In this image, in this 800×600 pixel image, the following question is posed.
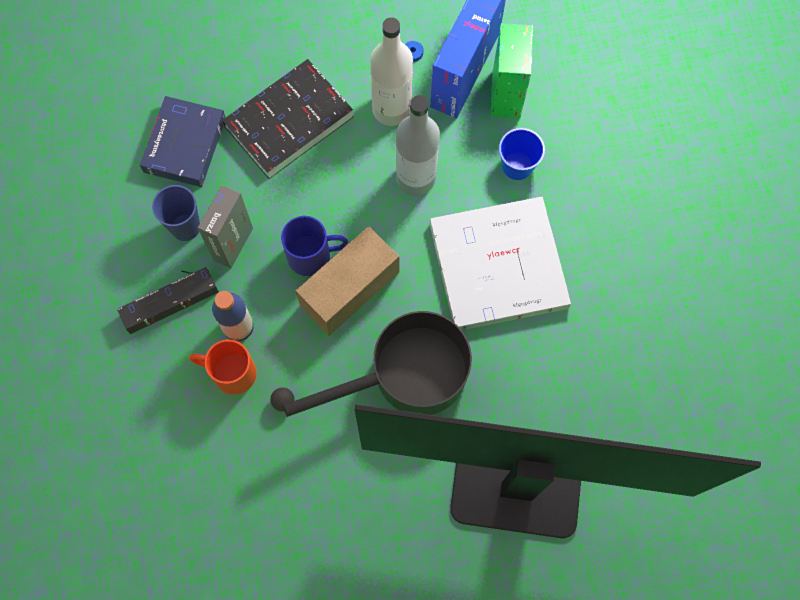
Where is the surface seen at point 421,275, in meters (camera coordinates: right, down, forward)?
(0.040, -0.045, 1.987)

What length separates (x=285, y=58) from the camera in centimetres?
211.7

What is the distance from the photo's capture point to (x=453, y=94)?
6.551ft

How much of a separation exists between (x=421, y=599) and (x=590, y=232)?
73.8cm

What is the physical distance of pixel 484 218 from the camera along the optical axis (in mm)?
1987

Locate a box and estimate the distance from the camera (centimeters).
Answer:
[499,263], 196.2 centimeters

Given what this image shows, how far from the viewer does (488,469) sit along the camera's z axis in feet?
6.145

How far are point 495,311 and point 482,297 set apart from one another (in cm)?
3.5

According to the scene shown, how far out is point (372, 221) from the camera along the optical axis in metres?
2.018

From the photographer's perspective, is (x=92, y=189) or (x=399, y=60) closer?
(x=399, y=60)

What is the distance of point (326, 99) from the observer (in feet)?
6.750

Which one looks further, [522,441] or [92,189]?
[92,189]

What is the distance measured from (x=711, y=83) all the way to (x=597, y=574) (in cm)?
97.5

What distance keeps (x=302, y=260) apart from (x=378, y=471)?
395 mm

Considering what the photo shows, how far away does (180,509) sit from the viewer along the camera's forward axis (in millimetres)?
1861

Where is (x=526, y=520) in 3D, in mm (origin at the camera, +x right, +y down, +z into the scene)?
(218, 380, 1848)

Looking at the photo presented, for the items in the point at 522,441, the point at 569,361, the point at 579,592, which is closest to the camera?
the point at 522,441

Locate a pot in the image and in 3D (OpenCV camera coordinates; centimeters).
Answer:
(409, 366), at (1.7, 12.0, 193.2)

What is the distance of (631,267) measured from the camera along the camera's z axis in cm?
199.3
